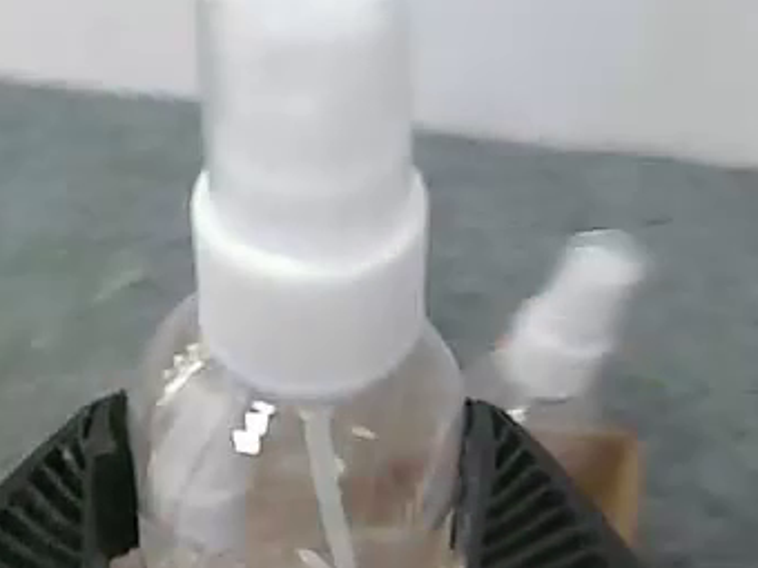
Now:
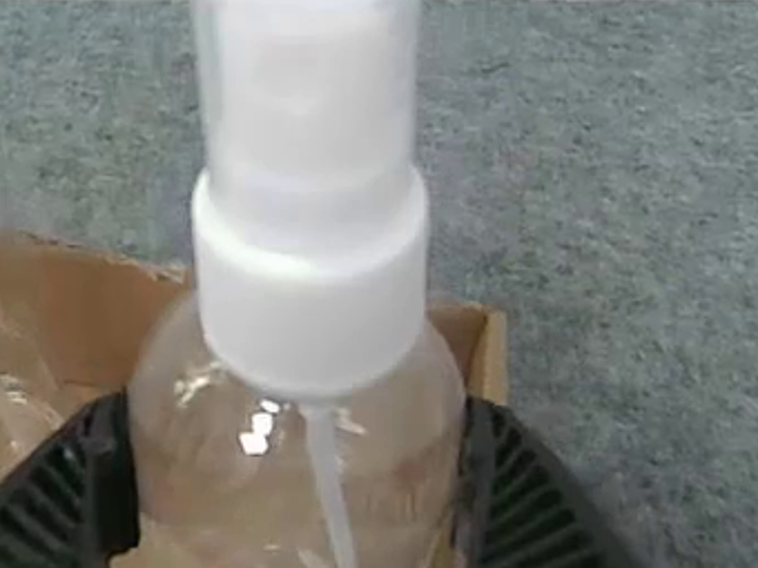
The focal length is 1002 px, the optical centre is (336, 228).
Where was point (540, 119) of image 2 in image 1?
[683, 267]
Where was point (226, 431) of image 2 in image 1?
moved
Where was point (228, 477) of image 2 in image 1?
moved
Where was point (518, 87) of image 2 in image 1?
[668, 237]
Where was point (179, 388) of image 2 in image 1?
moved
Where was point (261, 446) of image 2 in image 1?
moved
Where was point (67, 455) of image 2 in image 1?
on the gripper
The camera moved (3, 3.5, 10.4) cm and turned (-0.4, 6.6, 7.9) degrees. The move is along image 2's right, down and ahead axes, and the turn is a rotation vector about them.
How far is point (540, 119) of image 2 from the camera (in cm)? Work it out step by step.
Same point in image 1: (683, 267)
Lens distortion: small
Corrected for the turn = (683, 267) rotated by (0.4, -6.6, -7.9) degrees = (560, 220)
Disparity in y = 220 - 119 = 101 px
Pixels from centre = 220 - 228 = -8 px
Depth = (focal length · move down - pixels from centre · move ahead) / disparity = (1002 · 3.5 - (-8) · 10.4) / 101 = (3507 - (-83.2)) / 101 = 3590.2 / 101 = 35.5 cm
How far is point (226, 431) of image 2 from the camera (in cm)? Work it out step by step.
Same point in image 1: it moved, so can't triangulate
Estimated depth ≈ 11.3 cm
